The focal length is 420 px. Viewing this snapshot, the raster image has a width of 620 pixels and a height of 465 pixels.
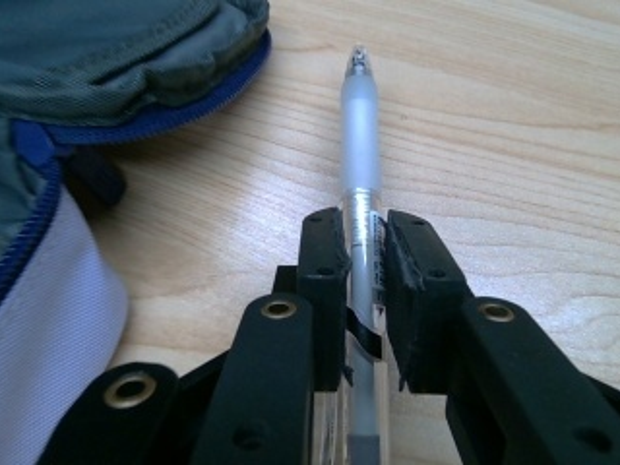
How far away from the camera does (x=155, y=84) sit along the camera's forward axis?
0.10 meters

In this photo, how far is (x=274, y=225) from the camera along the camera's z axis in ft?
0.44

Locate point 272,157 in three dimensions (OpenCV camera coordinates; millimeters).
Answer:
(-13, -25, 144)

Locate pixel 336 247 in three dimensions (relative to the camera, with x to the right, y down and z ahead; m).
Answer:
(0.006, 0.003, 0.087)

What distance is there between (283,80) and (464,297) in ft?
0.38

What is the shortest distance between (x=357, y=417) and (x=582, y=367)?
0.242ft

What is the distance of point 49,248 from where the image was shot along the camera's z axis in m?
0.09

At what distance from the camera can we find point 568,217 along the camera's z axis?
0.13 meters

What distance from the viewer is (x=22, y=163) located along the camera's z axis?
0.360 feet

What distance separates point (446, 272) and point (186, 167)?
0.323 ft

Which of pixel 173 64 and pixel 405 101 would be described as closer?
pixel 173 64

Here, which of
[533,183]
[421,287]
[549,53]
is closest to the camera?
[421,287]

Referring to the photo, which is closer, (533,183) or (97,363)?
(97,363)

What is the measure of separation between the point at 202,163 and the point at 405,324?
0.307ft

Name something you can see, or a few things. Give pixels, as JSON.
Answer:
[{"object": "clear pen", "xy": [359, 107]}]

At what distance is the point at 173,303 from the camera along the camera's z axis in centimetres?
12.4

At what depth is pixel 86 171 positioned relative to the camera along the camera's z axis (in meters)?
0.12

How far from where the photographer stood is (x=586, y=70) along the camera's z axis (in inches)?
6.24
